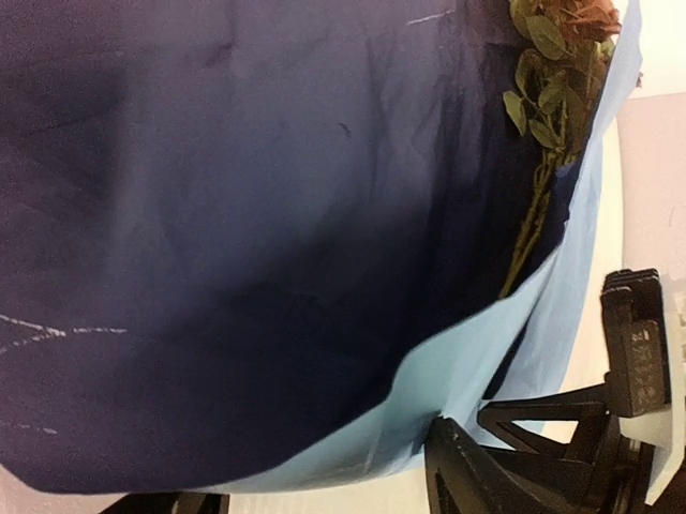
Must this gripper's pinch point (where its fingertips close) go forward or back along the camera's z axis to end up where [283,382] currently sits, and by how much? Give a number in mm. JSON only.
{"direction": "forward", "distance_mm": 19}

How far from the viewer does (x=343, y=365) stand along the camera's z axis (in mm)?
128

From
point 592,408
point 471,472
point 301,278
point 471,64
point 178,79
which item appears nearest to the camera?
point 471,472

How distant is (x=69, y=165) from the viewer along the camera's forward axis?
7.5 centimetres

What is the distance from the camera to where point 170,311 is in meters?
0.091

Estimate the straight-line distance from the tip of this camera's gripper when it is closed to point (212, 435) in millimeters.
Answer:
36

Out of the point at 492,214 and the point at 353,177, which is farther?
the point at 492,214

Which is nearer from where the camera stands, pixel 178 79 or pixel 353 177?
pixel 178 79

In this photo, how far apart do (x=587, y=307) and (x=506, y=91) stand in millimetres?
302

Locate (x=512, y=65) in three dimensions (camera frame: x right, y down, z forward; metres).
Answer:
(0.131, -0.135, 0.222)

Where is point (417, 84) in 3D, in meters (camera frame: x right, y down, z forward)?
(0.040, -0.079, 0.159)

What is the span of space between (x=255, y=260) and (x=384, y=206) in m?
0.058

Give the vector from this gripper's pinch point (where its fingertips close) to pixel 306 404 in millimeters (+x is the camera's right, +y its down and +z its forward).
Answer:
(-10, 1, 23)

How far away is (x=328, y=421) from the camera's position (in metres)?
0.122

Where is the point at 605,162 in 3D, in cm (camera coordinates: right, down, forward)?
(43.8, -14.3, 46.6)

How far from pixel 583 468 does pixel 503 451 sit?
4.2 cm

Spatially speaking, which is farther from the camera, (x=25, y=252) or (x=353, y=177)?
(x=353, y=177)

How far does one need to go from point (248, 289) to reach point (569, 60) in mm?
291

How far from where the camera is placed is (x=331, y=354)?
0.410ft

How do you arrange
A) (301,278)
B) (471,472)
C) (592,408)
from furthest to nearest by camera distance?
1. (592,408)
2. (301,278)
3. (471,472)

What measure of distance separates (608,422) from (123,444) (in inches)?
7.83

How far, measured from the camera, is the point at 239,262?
10.5cm

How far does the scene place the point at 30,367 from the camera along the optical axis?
0.215ft

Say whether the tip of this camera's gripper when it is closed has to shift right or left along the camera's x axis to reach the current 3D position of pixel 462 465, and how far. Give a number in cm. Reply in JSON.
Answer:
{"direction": "right", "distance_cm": 2.8}

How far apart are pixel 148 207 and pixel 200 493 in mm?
73

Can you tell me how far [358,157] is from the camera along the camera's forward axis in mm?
135

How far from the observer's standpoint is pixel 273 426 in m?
0.108
